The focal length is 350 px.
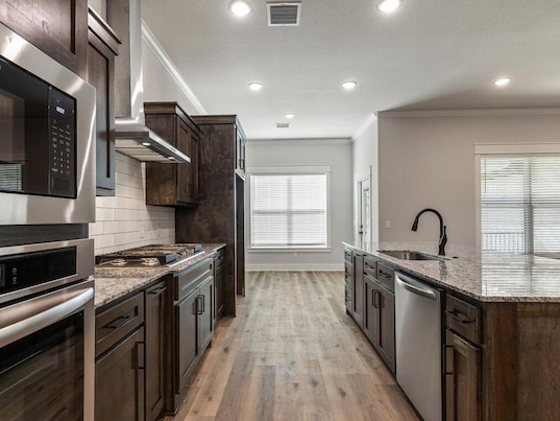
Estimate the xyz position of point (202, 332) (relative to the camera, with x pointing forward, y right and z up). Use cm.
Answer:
(294, -65, -102)

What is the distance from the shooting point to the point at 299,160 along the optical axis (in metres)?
7.88

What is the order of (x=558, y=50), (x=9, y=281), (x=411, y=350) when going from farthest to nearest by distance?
(x=558, y=50) > (x=411, y=350) > (x=9, y=281)

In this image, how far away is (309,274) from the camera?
24.6 ft

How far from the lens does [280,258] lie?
25.7 ft

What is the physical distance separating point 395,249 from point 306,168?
4394mm

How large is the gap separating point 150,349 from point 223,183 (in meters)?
2.65

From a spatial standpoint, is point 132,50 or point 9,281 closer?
point 9,281

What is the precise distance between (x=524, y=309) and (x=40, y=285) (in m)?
1.71

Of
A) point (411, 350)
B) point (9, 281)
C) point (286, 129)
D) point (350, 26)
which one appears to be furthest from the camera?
point (286, 129)

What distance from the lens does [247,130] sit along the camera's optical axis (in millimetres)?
7015

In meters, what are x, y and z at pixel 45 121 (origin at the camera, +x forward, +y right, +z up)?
(0.85, -0.57, 0.21)

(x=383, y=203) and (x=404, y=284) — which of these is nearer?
(x=404, y=284)

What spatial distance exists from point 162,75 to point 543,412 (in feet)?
13.0

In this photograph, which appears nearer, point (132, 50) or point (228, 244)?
point (132, 50)

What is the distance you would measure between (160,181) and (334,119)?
3.95m

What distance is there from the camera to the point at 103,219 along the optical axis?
2.49 meters

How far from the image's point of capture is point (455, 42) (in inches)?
141

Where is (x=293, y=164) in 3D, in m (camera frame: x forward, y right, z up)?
(7.85, 0.29, 1.01)

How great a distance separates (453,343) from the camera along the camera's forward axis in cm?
173

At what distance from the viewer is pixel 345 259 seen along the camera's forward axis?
4491 millimetres

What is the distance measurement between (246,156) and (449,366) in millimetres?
6577

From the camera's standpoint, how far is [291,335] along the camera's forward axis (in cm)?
369
